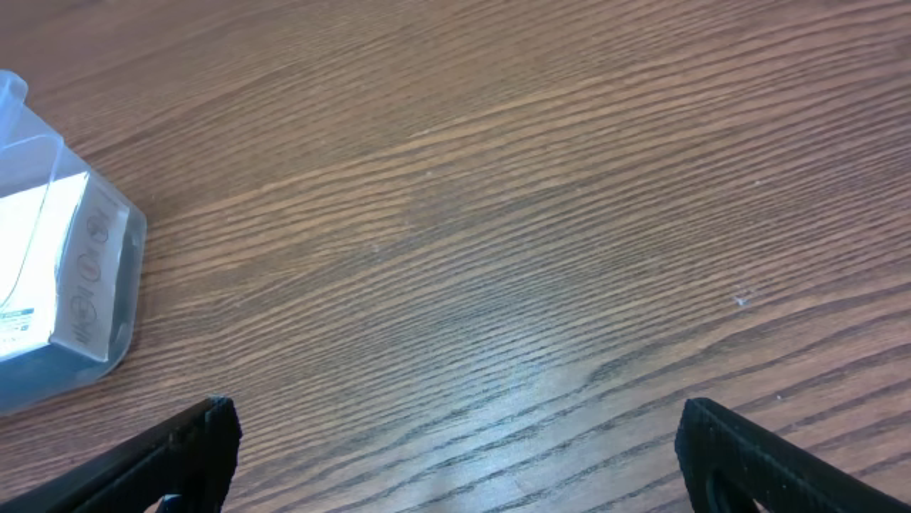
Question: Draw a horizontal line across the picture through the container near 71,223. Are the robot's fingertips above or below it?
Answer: below

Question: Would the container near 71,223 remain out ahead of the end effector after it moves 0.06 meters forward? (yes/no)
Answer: yes

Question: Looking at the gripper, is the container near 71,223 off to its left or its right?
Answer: left

